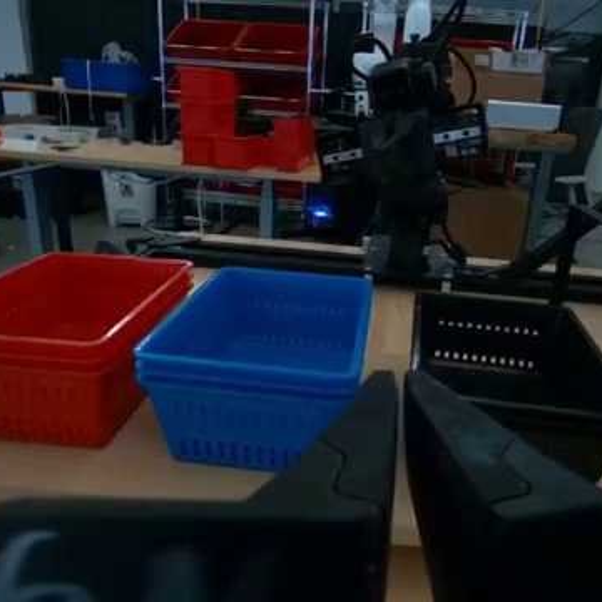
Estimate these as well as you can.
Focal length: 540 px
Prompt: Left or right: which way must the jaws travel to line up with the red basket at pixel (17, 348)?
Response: left

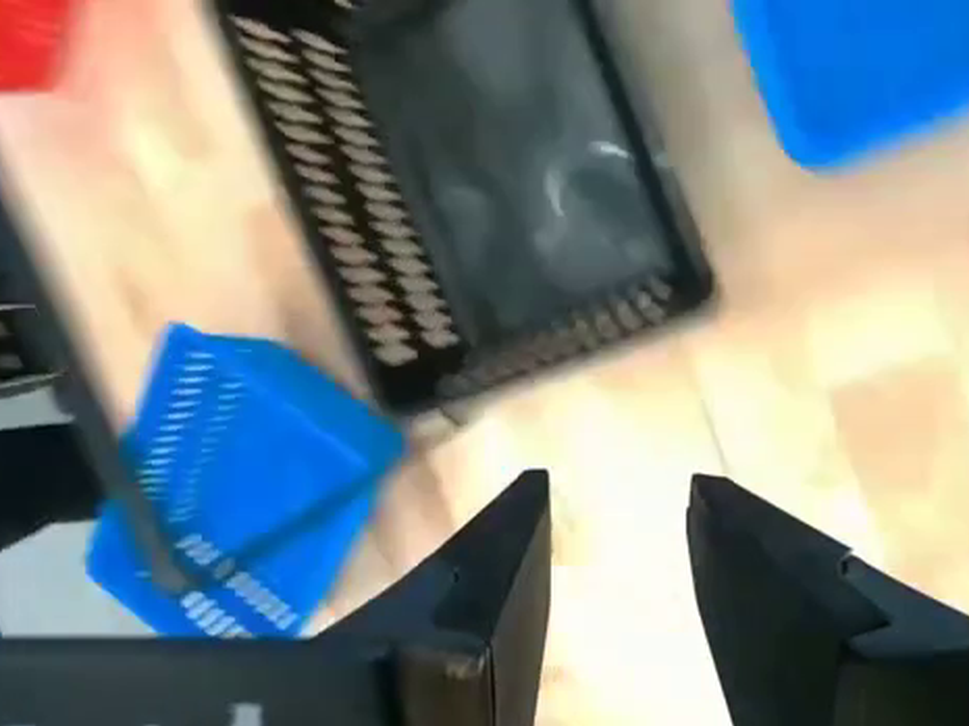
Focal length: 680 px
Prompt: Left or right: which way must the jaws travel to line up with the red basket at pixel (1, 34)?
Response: left

